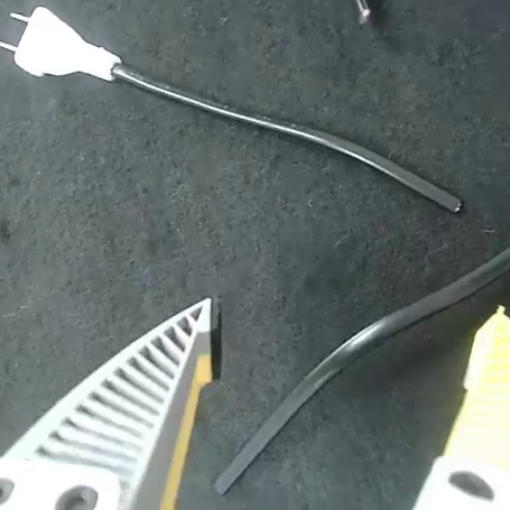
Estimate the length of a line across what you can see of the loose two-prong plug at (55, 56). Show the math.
Real size ≈ 2.0 cm
Edge pixels: (43, 75), (73, 31)
Size in the image = √((73 − 43)² + (75 − 31)²) = 53 px
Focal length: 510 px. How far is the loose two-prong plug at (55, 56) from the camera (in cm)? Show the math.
Distance = focal length × real size ÷ size in the image = 510 × 2.0 ÷ 53 = 19.2 cm
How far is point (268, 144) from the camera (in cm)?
16.9
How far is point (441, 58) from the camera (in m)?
0.16
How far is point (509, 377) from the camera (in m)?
0.10
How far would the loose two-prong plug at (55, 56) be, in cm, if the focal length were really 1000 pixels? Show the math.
Distance = focal length × real size ÷ size in the image = 1000 × 2.0 ÷ 53 = 37.7 cm
